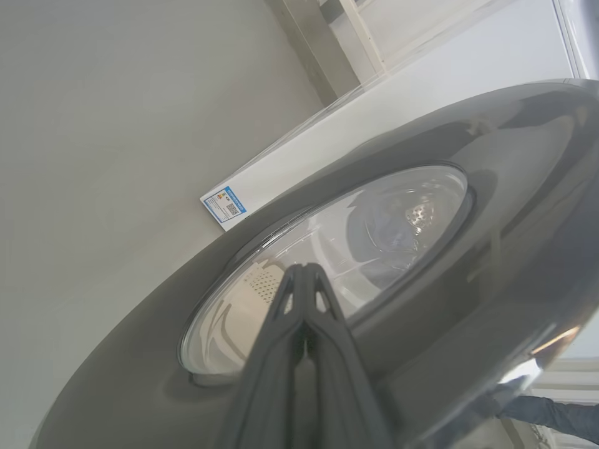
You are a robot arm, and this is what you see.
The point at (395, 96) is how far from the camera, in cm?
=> 37.6 cm
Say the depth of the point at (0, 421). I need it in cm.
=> 41.0 cm
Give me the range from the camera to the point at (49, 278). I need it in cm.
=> 49.5 cm
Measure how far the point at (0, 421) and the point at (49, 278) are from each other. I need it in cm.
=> 20.1 cm
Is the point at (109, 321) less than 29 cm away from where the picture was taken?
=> no
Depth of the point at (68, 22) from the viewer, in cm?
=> 60.7 cm
